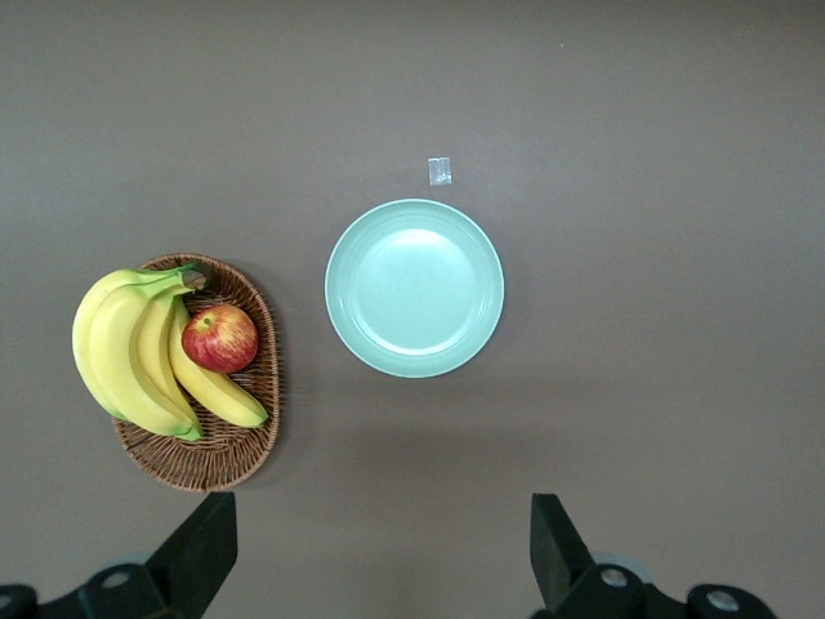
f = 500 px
Q: Tell me whether the jaws would still fall short of the mint-green plate at (414, 290) once pushed 70 cm along their axis. Write 1 for yes and 0 for no.
A: 0
Q: wrist view, how much up or down to line the jaws with the mint-green plate at (414, 290)?
A: up by 5.4 cm
Q: How far left or right should I steer the arm to line up with the mint-green plate at (414, 290)?
A: right by 0.7 cm
